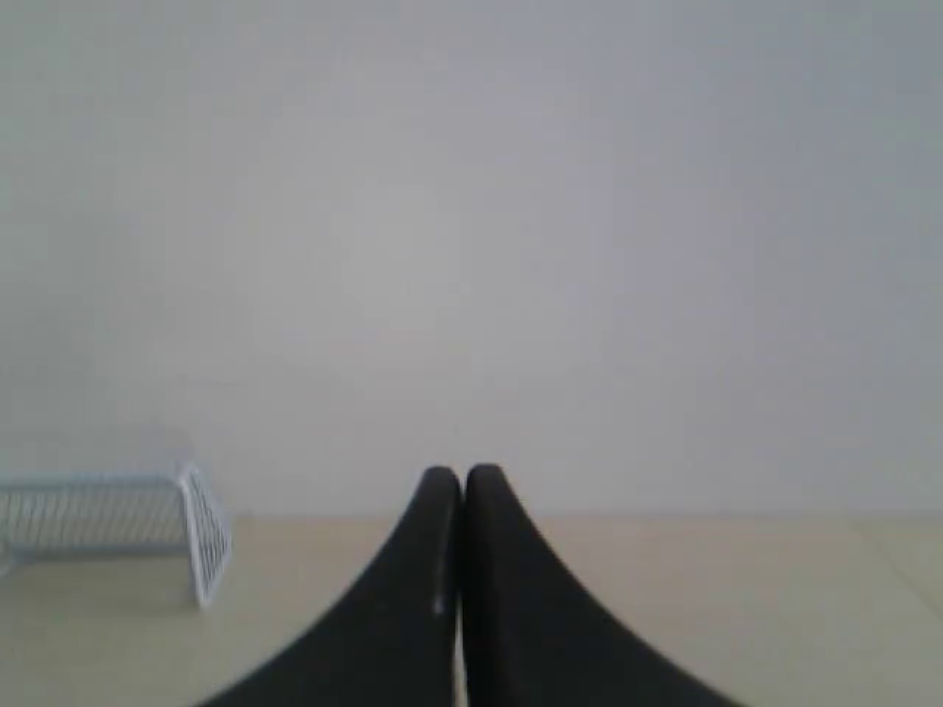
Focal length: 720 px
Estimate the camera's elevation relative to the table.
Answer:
It's 37.6 cm up.
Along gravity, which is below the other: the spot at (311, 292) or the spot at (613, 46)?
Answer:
The spot at (311, 292) is lower.
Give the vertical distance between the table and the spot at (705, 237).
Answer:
Its height is 27.9 cm.
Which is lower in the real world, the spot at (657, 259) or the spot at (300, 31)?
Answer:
It's the spot at (657, 259).
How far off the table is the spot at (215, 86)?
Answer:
Its height is 40.9 cm.
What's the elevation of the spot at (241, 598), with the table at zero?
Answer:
It's 0.0 cm up.
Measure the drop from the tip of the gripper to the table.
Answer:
I'd estimate 31.3 cm.
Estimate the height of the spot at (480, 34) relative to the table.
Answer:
Its height is 44.4 cm.
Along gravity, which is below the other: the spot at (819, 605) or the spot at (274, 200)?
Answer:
The spot at (819, 605) is lower.
